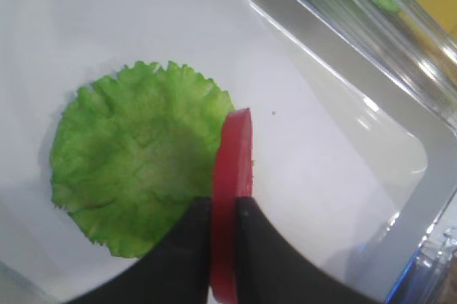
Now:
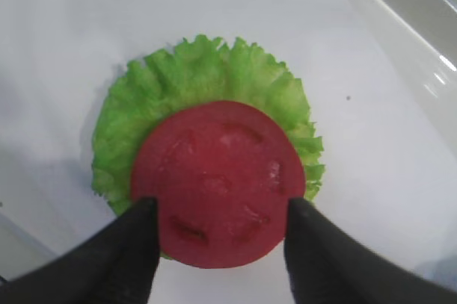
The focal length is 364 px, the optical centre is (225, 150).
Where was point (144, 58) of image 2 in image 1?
[92, 84]
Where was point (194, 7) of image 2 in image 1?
[132, 39]
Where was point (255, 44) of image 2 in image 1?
[185, 65]
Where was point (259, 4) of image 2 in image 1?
[189, 33]
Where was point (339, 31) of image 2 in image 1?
[258, 51]
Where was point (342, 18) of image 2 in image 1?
[259, 40]
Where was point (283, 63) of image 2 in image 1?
[211, 79]
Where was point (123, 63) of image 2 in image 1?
[73, 90]
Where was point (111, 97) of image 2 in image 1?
[64, 120]
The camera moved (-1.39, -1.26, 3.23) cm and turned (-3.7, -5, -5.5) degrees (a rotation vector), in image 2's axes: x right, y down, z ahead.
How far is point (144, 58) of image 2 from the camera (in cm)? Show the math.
In image 1: (92, 84)
Lens distortion: small
With the camera's turn undone = (92, 84) rotated by (3.7, 5, 5.5) degrees = (133, 51)
Shift in x = 133 - 144 = -11 px
Pixels from centre = 133 - 225 = -92 px
Depth = (focal length * move right - pixels from centre * move ahead) / shift = (364 * (-1.39) - (-92) * 3.23) / (-11) = (-505.96 - (-297.16)) / (-11) = -208.8 / (-11) = 19.0 cm
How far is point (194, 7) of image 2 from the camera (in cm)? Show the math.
In image 1: (132, 39)
Lens distortion: small
With the camera's turn undone = (132, 39) rotated by (3.7, 5, 5.5) degrees = (176, 8)
Shift in x = 176 - 194 = -18 px
Pixels from centre = 176 - 225 = -49 px
Depth = (focal length * move right - pixels from centre * move ahead) / shift = (364 * (-1.39) - (-49) * 3.23) / (-18) = (-505.96 - (-158.27)) / (-18) = -347.69 / (-18) = 19.3 cm
